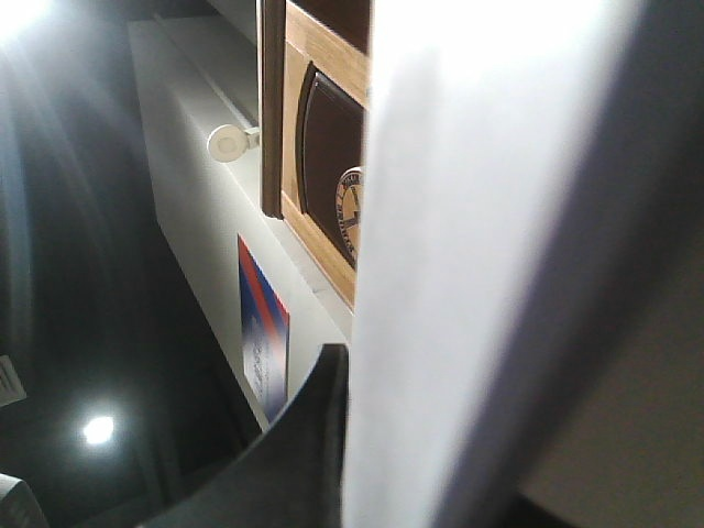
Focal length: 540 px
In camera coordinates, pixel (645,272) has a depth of 0.087 meters.
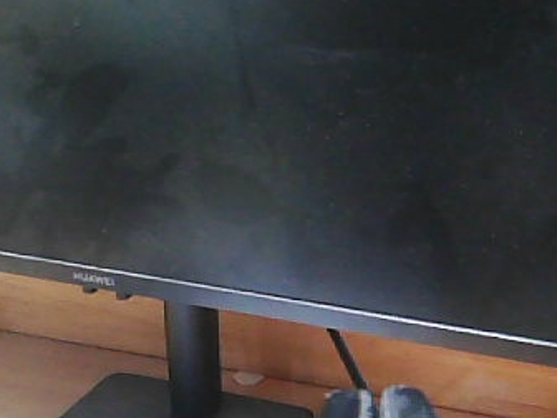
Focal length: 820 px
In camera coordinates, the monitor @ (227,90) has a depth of 0.414 meters.
